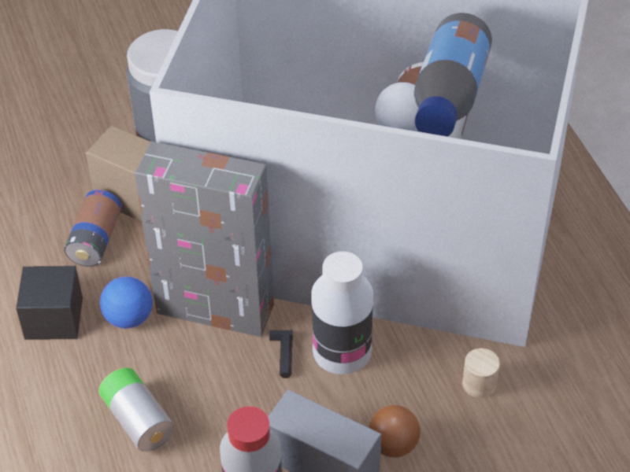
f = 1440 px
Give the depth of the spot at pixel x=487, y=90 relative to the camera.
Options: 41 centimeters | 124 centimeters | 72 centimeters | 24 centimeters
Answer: 124 centimeters
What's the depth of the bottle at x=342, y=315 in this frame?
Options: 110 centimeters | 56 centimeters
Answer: 110 centimeters
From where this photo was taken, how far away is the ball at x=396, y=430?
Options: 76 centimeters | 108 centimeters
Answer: 108 centimeters
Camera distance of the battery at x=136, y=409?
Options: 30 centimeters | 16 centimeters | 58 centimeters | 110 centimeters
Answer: 110 centimeters
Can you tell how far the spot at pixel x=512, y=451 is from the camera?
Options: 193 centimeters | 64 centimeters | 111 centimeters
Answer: 111 centimeters
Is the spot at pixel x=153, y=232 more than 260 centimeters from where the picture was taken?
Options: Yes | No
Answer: No
